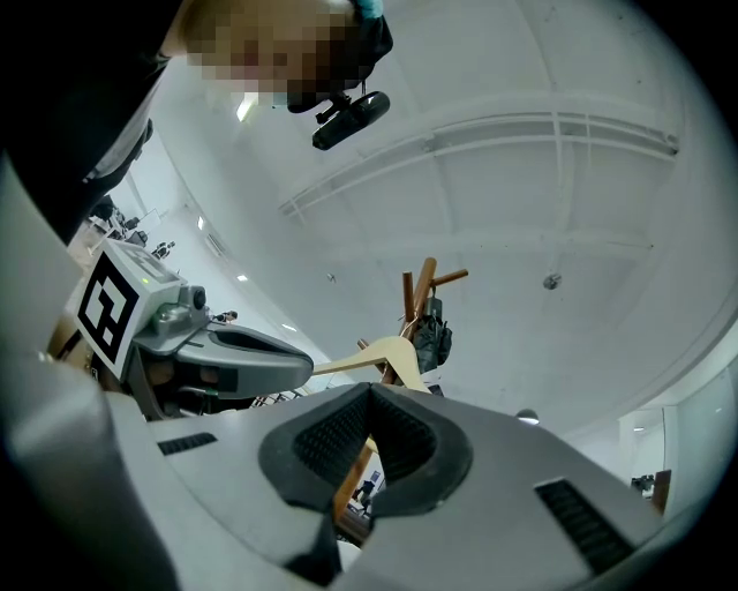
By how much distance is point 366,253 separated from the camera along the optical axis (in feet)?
10.289

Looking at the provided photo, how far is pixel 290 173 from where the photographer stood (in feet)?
7.513

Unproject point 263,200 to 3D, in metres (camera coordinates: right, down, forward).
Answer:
(-2.041, -1.808, 2.726)

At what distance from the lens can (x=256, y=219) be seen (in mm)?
2842

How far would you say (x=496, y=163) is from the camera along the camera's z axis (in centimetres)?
128.6

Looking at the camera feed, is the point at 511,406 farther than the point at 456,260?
Yes

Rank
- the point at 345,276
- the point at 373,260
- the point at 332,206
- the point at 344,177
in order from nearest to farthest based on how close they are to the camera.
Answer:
the point at 344,177 < the point at 332,206 < the point at 373,260 < the point at 345,276

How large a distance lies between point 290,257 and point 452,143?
3.368m

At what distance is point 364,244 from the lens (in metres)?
2.989

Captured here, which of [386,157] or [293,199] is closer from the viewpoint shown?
[386,157]

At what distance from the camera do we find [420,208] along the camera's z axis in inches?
82.62

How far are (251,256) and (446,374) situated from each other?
6090mm

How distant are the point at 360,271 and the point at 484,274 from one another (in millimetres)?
2293

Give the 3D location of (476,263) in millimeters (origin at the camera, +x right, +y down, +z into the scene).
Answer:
(1491, -465, 2247)

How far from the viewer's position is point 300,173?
7.330ft

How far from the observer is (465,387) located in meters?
5.017

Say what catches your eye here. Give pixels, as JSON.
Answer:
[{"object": "rack", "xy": [414, 301]}]

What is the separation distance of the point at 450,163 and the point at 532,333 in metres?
3.061
